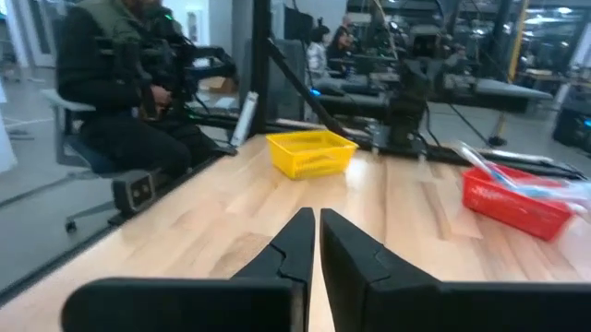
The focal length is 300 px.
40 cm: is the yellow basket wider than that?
No.

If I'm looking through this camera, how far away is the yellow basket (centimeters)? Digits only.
53.5

